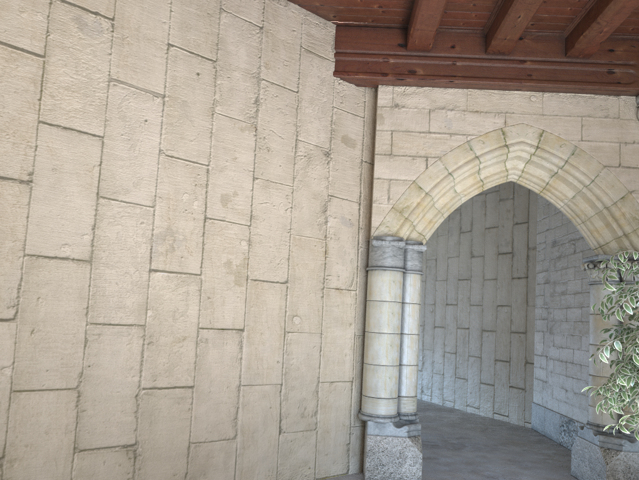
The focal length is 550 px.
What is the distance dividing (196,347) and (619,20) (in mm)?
3394

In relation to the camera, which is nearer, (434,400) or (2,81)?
(2,81)

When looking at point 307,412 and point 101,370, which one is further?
point 307,412

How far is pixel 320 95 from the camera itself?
13.4 ft

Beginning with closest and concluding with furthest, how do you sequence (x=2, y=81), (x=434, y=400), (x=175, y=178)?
(x=2, y=81)
(x=175, y=178)
(x=434, y=400)

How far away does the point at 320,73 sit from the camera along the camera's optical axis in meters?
4.11

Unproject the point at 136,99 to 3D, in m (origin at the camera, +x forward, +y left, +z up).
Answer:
(3.19, 1.04, 0.79)

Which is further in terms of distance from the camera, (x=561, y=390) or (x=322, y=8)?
(x=561, y=390)

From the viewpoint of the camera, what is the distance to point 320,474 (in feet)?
12.7

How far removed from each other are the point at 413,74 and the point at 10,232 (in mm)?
2907

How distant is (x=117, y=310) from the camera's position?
3.03m

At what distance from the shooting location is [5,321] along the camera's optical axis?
2.68m

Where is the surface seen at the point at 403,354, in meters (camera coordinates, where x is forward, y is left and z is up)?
(4.12, -0.63, -0.86)

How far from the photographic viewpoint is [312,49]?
13.4 ft

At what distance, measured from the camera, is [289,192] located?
3856mm

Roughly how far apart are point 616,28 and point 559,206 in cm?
130

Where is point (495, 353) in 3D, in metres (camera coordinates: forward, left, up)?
(6.99, -2.24, -1.44)

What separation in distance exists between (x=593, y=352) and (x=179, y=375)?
120 inches

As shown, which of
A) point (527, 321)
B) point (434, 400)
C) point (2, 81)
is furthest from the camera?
point (434, 400)

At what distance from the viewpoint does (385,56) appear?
13.8 feet

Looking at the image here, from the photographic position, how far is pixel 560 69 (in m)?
4.16

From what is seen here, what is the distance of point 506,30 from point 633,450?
304 cm

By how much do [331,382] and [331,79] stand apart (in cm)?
223
